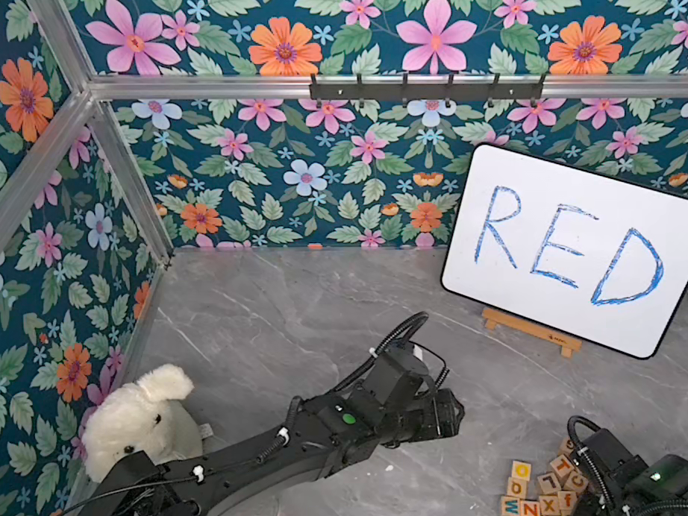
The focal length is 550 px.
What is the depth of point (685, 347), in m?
1.076
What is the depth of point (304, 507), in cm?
87.7
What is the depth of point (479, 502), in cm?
87.7
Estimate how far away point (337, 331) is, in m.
1.090
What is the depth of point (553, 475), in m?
0.876
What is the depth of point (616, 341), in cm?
97.5
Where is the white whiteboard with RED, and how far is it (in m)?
(615, 279), 0.951 m
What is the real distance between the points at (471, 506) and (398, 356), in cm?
35.3
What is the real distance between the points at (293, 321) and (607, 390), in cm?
62.0
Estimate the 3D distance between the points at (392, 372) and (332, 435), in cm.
10.4
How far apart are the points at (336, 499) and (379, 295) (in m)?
0.431
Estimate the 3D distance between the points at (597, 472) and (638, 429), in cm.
32.1
